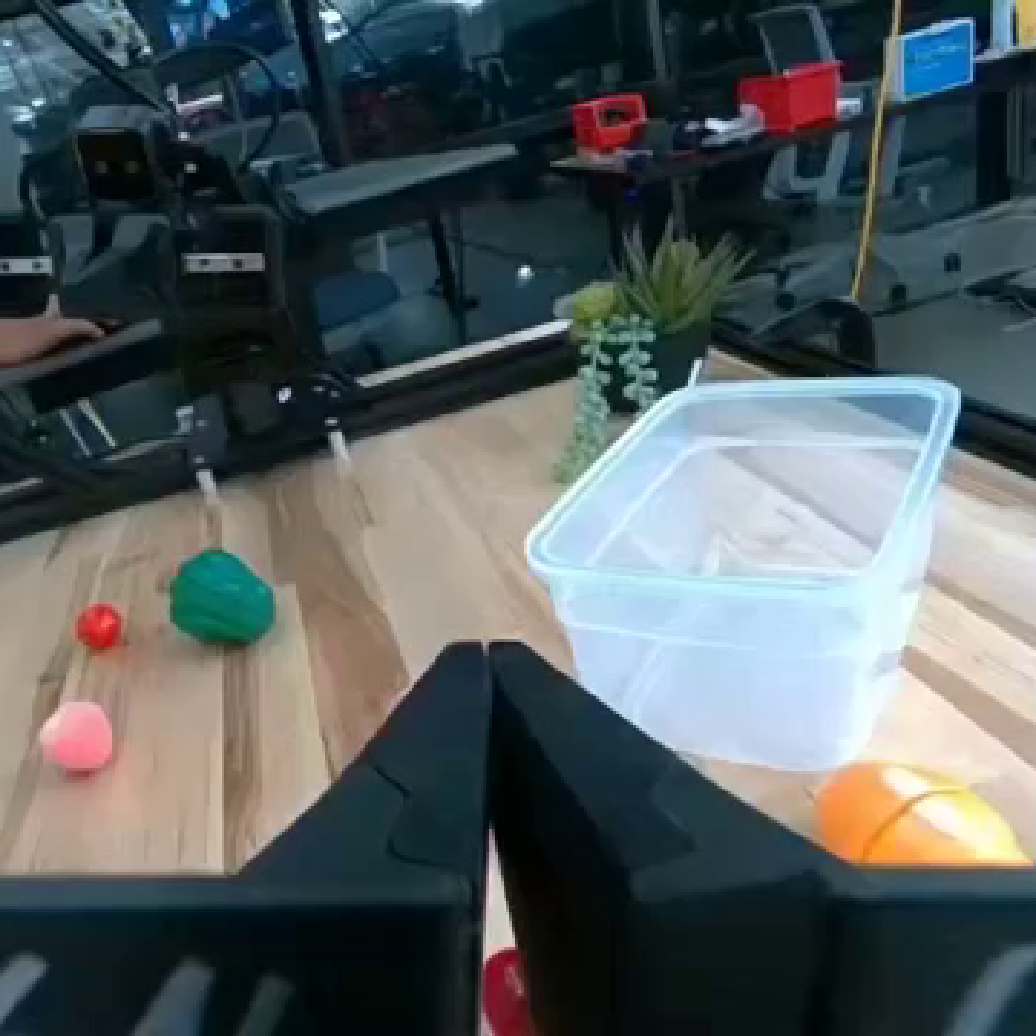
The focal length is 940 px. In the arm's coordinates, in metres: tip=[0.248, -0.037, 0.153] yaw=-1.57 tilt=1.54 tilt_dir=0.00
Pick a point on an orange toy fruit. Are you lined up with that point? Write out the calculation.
Orange toy fruit: at (902, 818)
Where the gripper would land, going straight down: below the image
Error right in the image ≈ 0.095 m
Error up in the image ≈ 0.107 m
Image right, in the arm's axes = (cos(yaw), sin(yaw)) = (cos(-1.57), sin(-1.57)) = (0.001, -1.000)
Image up, in the arm's axes = (-sin(yaw), cos(yaw)) = (1.000, 0.001)
Move = error right · image right + error up · image up = 0.095 · (0.001, -1.000) + 0.107 · (1.000, 0.001) = (0.107, -0.095) m
Target = tip + move = (0.248, -0.037) + (0.107, -0.095) = (0.355, -0.132) m
Distance to move = √(0.107² + (-0.095)²) = 0.143 m
Lined up (within 0.02 m)? 0.143 ≥ 0.02, so no
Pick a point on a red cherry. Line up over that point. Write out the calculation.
Red cherry: at (96, 628)
Where the gripper would land, going straight down: below the image
Error right in the image ≈ -0.219 m
Error up in the image ≈ 0.359 m
Image right, in the arm's axes = (cos(yaw), sin(yaw)) = (cos(-1.57), sin(-1.57)) = (0.001, -1.000)
Image up, in the arm's axes = (-sin(yaw), cos(yaw)) = (1.000, 0.001)
Move = error right · image right + error up · image up = -0.219 · (0.001, -1.000) + 0.359 · (1.000, 0.001) = (0.359, 0.219) m
Target = tip + move = (0.248, -0.037) + (0.359, 0.219) = (0.607, 0.182) m
Distance to move = √(0.359² + 0.219²) = 0.421 m
Lined up already (within 0.02 m)? 0.421 ≥ 0.02, so no
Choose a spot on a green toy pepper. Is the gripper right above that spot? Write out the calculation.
Green toy pepper: at (220, 591)
Where the gripper would land, going straight down: below the image
Error right in the image ≈ -0.138 m
Error up in the image ≈ 0.335 m
Image right, in the arm's axes = (cos(yaw), sin(yaw)) = (cos(-1.57), sin(-1.57)) = (0.001, -1.000)
Image up, in the arm's axes = (-sin(yaw), cos(yaw)) = (1.000, 0.001)
Move = error right · image right + error up · image up = -0.138 · (0.001, -1.000) + 0.335 · (1.000, 0.001) = (0.335, 0.138) m
Target = tip + move = (0.248, -0.037) + (0.335, 0.138) = (0.583, 0.101) m
Distance to move = √(0.335² + 0.138²) = 0.362 m
Lined up (within 0.02 m)? 0.362 ≥ 0.02, so no
